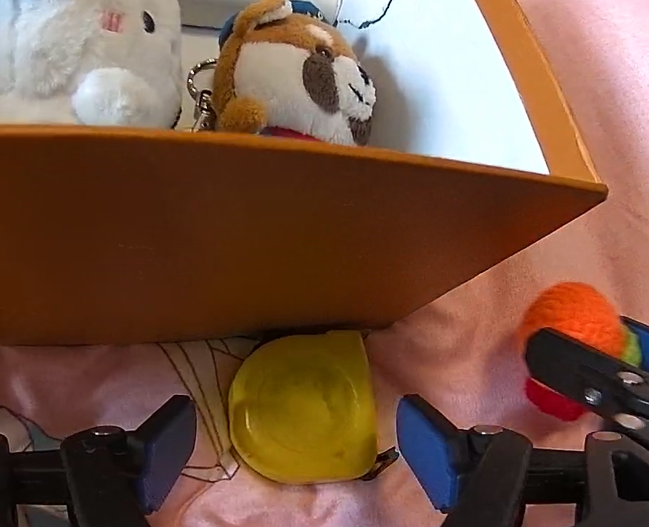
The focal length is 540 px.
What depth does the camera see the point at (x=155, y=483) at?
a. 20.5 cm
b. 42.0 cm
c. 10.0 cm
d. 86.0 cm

c

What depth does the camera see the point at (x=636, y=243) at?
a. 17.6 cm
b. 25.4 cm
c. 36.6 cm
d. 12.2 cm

b

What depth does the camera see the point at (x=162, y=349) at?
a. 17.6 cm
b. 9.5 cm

a

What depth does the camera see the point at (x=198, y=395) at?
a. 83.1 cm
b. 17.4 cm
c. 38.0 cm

b

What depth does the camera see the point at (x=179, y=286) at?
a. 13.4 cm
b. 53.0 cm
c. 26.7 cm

a

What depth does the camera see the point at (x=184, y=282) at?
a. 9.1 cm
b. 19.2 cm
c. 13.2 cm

c

